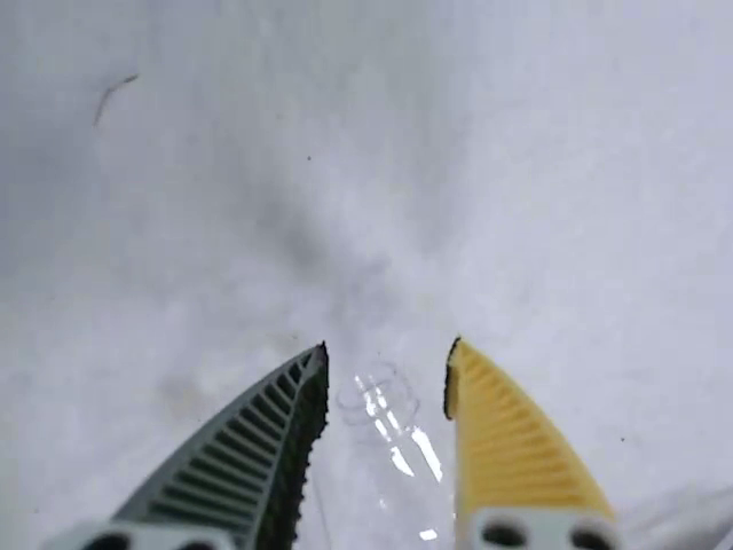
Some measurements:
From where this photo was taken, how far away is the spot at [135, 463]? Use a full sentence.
The spot at [135, 463] has a depth from the camera of 15.6 centimeters.
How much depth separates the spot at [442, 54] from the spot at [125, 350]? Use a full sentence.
How much farther the spot at [125, 350] is than the spot at [442, 54] from the camera: 2.4 centimeters.
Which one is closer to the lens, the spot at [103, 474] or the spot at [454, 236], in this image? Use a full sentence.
Looking at the spot at [103, 474] and the spot at [454, 236], what sits nearer the lens is the spot at [454, 236].
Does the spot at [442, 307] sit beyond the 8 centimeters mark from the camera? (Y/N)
Y
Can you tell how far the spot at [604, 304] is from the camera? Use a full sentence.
The spot at [604, 304] lies at roughly 14.1 centimeters from the camera.
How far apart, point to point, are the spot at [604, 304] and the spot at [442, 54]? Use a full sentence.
The Euclidean distance from the spot at [604, 304] to the spot at [442, 54] measures 7.8 centimeters.
